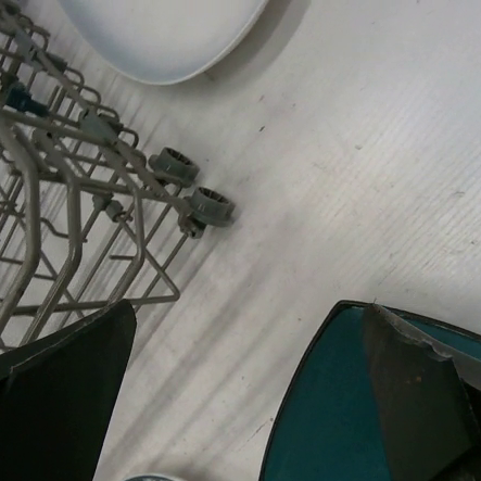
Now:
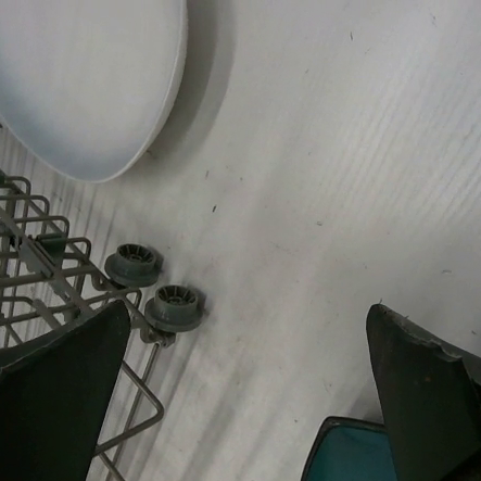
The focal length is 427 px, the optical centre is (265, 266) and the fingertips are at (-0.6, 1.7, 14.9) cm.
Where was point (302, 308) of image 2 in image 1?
[327, 219]
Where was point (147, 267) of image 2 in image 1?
[188, 169]
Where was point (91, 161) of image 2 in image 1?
[154, 67]
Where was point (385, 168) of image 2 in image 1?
[426, 106]
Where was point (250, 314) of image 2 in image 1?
[275, 223]
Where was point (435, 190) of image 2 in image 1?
[463, 127]
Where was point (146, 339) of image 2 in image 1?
[181, 223]
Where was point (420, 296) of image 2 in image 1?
[434, 213]
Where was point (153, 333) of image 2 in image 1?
[188, 221]
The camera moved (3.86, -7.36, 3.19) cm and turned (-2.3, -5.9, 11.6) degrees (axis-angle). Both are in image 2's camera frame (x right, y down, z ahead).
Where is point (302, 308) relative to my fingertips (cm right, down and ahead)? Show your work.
In image 1: (327, 219)
Lens distortion: small
Corrected for the turn = (327, 219) rotated by (2.3, 5.9, -11.6) degrees = (360, 184)
Parallax in y = 184 - 308 = -124 px
Pixels from centre = 184 - 266 = -82 px
Depth = (focal length * move down - pixels from centre * move ahead) / parallax = (427 * (-7.36) - (-82) * 3.19) / (-124) = (-3142.72 - (-261.58)) / (-124) = -2881.14 / (-124) = 23.2 cm
Right of the camera = (x - centre x) * depth / focal length = (302 - 265) * 23.2 / 427 = 2.0 cm
Down from the camera = (y - centre y) * depth / focal length = (308 - 266) * 23.2 / 427 = 2.3 cm
From the fingertips = (right, down, depth) - fingertips = (2.0, 2.3, 23.2) - (-0.6, 1.7, 14.9) = (2.6, 0.6, 8.3) cm
Between the fingers? no
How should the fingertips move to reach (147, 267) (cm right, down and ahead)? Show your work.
In image 1: (188, 169)
Lens distortion: small
Corrected for the turn = (188, 169) rotated by (2.3, 5.9, -11.6) degrees = (213, 166)
Parallax in y = 166 - 267 = -101 px
Pixels from centre = 166 - 266 = -100 px
Depth = (focal length * move down - pixels from centre * move ahead) / parallax = (427 * (-7.36) - (-100) * 3.19) / (-101) = (-3142.72 - (-319)) / (-101) = -2823.72 / (-101) = 28.0 cm
Right of the camera = (x - centre x) * depth / focal length = (147 - 265) * 28.0 / 427 = -7.7 cm
Down from the camera = (y - centre y) * depth / focal length = (267 - 266) * 28.0 / 427 = 0.1 cm
From the fingertips = (right, down, depth) - fingertips = (-7.7, 0.1, 28.0) - (-0.6, 1.7, 14.9) = (-7.1, -1.6, 13.1) cm
Between the fingers? no
